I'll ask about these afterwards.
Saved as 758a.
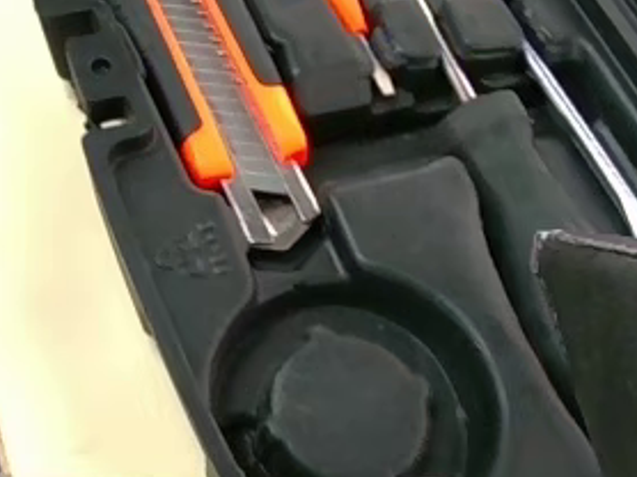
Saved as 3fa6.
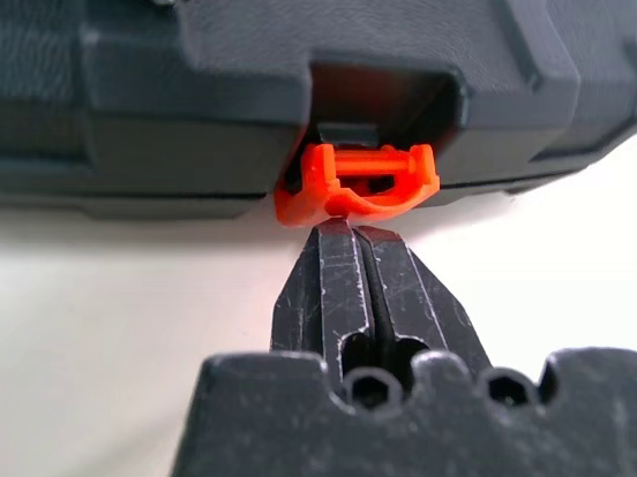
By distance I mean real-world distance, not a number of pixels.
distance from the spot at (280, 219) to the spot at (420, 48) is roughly five centimetres
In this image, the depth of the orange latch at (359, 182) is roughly ten centimetres.
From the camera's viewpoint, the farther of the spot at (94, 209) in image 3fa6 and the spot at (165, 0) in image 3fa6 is the spot at (94, 209) in image 3fa6.
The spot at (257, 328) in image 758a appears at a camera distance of nineteen centimetres.
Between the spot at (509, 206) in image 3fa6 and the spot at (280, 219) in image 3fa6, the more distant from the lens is the spot at (509, 206) in image 3fa6.
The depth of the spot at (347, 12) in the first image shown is twenty-four centimetres.
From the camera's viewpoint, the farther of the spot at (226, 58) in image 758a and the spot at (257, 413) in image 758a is the spot at (226, 58) in image 758a.
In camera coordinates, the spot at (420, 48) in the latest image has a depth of nine centimetres.
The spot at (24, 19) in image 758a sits twenty-four centimetres from the camera.
